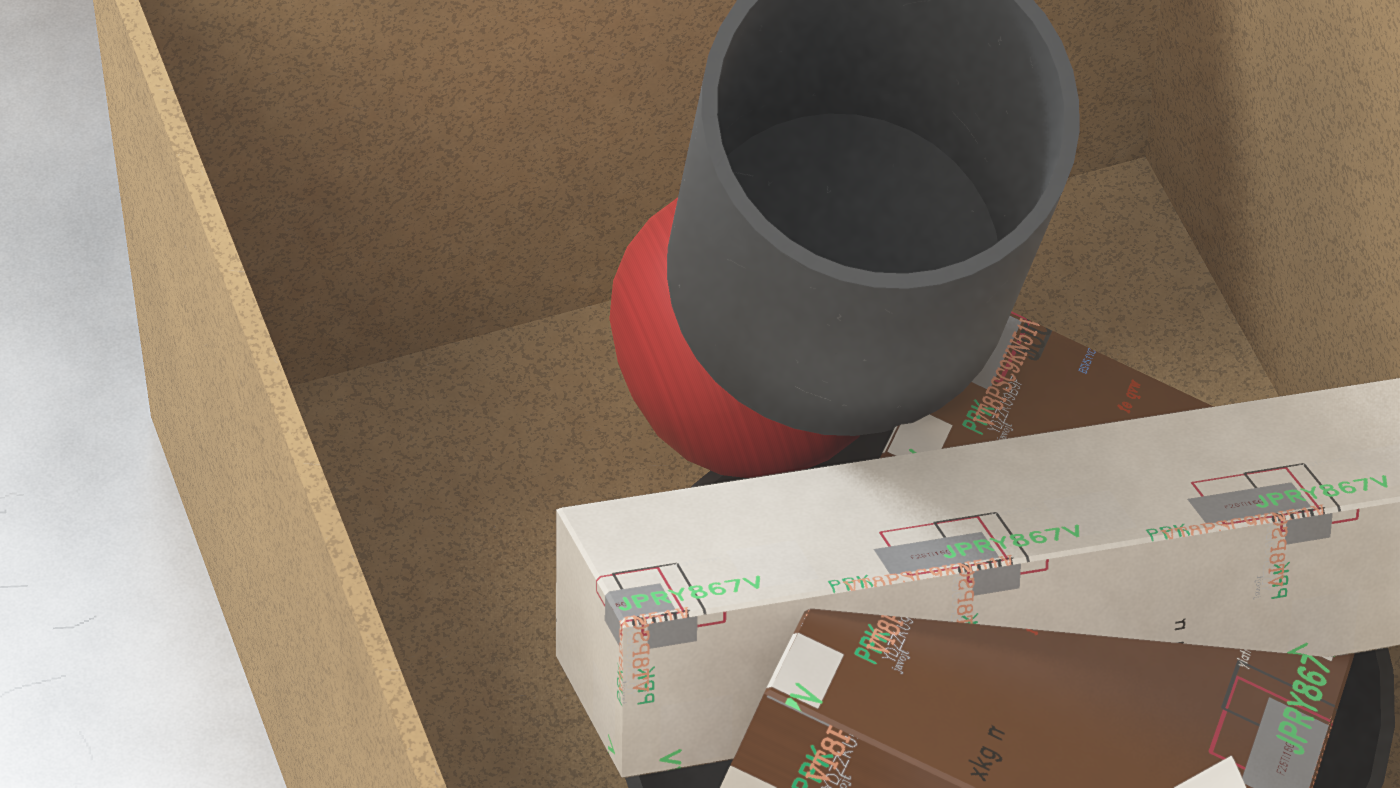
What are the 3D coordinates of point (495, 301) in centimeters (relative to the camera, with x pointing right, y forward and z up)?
(-4.9, 119.3, 2.2)

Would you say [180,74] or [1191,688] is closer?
[1191,688]

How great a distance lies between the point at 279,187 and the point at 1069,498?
0.750 ft

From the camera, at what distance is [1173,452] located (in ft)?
3.34

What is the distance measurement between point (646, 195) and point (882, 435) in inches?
3.63

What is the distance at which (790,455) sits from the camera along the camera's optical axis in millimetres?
1085

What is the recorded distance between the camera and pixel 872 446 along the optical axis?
1135 mm

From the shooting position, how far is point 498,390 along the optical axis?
3.901ft

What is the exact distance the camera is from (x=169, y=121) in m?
1.02

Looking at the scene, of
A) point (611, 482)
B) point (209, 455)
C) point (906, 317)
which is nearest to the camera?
point (906, 317)

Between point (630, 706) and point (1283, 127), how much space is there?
0.25m

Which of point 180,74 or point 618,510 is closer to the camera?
point 618,510

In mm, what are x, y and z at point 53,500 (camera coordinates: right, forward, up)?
(-153, 1172, -25)

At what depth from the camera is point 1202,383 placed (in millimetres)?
1190

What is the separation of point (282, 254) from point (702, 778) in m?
0.16

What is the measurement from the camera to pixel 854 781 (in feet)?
3.12

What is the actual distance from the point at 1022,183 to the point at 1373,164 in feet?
0.37

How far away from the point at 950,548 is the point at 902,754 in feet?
0.18

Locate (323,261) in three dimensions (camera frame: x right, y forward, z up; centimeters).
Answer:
(-8.8, 116.1, 3.1)

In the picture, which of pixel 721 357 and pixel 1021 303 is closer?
pixel 721 357

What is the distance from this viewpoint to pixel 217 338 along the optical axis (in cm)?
102.5

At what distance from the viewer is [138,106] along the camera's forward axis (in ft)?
3.45

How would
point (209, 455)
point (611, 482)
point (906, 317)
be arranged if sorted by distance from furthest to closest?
point (611, 482), point (209, 455), point (906, 317)
